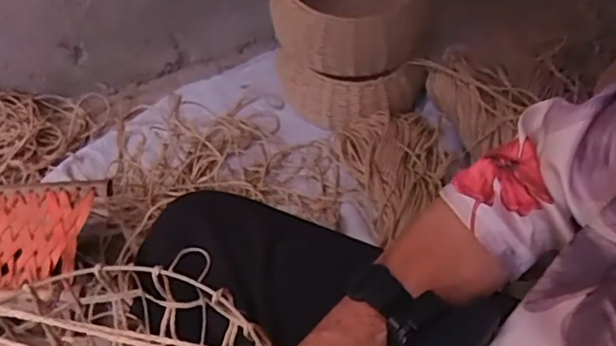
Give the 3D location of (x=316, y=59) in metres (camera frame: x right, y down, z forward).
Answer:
(0.015, -0.233, 1.174)

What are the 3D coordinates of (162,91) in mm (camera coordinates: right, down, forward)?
(-360, -200, 1398)

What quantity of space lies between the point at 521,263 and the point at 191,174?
2.831 feet

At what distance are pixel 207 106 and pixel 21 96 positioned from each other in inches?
16.24

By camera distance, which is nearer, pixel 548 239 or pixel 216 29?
pixel 548 239

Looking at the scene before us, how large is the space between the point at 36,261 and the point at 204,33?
738 millimetres

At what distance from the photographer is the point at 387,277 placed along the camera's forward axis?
34.5 centimetres

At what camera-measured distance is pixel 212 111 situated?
50.47 inches

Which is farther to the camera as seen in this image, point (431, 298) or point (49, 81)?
point (49, 81)

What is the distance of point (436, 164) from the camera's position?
44.36 inches

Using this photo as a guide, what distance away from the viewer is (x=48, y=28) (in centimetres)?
119.0

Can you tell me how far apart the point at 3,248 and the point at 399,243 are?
0.706 metres

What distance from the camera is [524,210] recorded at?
0.353 m

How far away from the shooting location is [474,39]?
131.0 centimetres

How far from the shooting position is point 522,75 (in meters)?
1.258

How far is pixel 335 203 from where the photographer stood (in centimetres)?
110.8

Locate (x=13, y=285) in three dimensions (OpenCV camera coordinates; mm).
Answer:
(-419, 160, 798)

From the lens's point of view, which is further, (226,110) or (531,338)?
(226,110)

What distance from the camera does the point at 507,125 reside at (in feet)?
3.499

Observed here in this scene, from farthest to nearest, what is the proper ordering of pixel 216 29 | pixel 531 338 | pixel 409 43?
pixel 216 29 → pixel 409 43 → pixel 531 338

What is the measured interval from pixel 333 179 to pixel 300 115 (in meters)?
0.200

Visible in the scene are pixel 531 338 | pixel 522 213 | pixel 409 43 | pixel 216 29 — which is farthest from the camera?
pixel 216 29

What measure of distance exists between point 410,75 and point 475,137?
0.201m
